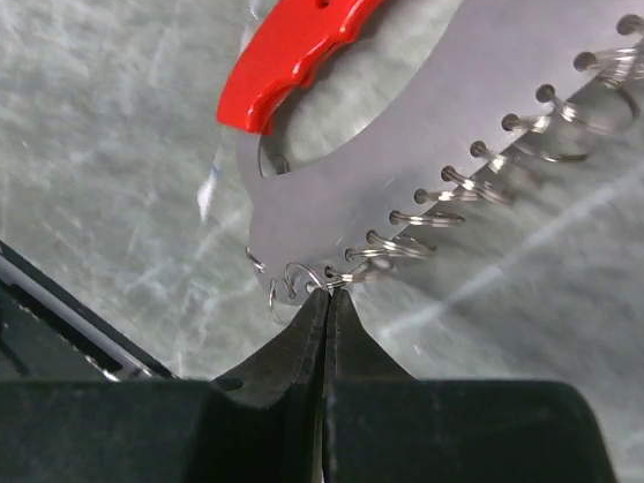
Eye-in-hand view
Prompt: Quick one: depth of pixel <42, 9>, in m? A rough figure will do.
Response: 0.22

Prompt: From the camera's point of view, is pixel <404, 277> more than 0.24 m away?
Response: no

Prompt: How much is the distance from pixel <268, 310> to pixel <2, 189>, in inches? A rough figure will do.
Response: 8

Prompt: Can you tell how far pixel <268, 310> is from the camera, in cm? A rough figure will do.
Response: 21

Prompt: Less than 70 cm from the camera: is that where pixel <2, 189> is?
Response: yes

